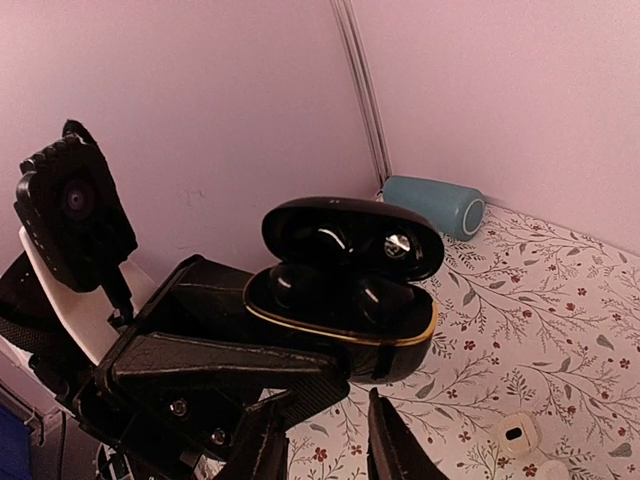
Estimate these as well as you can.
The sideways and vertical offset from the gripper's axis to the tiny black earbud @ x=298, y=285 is 7 mm left and 39 mm up.
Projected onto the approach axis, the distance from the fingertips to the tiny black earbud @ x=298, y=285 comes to 11 mm.
